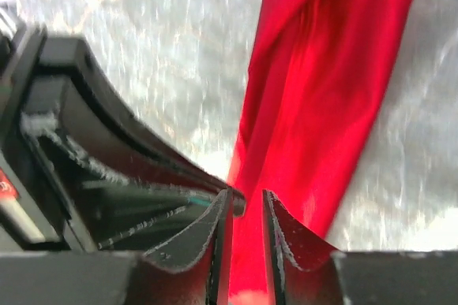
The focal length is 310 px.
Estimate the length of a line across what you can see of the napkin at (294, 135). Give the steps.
Real size ≈ 8.0 cm
Edges: (239, 125), (361, 149)
Size in the image = √((361 - 239)² + (149 - 125)²) = 124 px
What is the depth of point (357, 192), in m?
0.185
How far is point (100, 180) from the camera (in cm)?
11.8
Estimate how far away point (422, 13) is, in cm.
14.4
